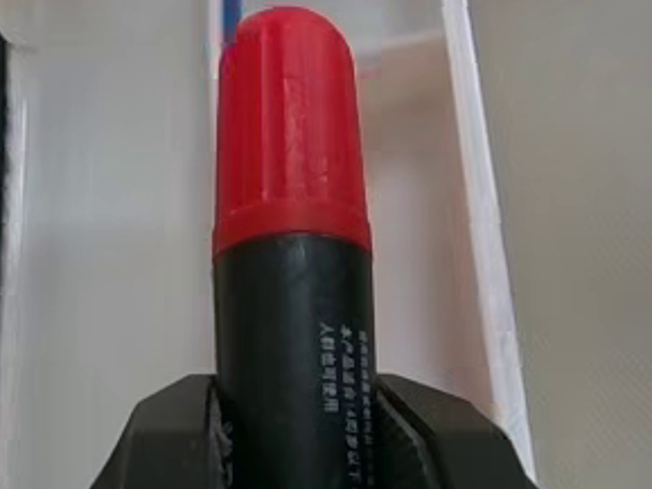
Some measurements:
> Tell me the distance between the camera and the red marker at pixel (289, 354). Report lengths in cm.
Roughly 8.7 centimeters
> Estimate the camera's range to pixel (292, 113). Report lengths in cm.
Roughly 10.2 centimeters
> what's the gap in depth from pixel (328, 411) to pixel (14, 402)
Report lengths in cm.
Roughly 5.4 centimeters
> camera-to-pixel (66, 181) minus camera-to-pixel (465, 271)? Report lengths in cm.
Roughly 2.7 centimeters
